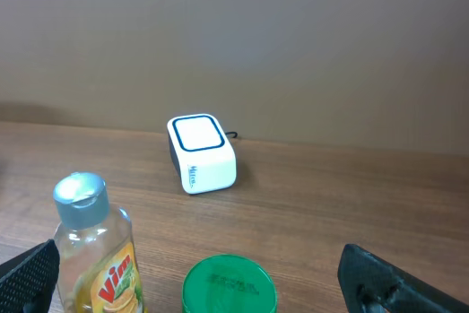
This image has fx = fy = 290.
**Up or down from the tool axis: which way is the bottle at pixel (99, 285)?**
Go down.

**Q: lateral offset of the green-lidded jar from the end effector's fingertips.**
2.1 cm to the right, roughly.

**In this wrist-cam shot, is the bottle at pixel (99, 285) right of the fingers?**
no

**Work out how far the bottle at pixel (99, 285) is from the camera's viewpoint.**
Approximately 19.2 cm.

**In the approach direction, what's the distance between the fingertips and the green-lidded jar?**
7.5 cm or so.

